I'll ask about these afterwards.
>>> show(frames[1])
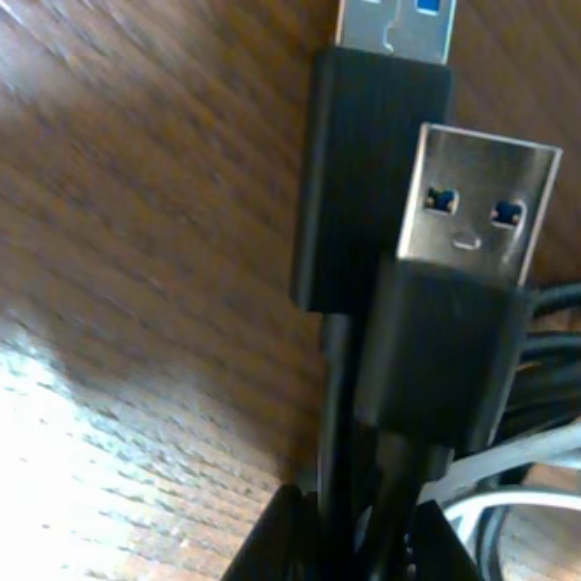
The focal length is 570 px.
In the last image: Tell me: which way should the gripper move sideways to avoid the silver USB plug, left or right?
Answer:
left
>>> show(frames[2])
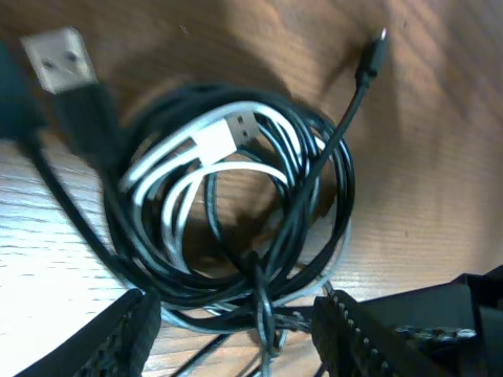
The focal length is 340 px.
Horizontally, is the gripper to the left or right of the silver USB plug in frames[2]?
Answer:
right
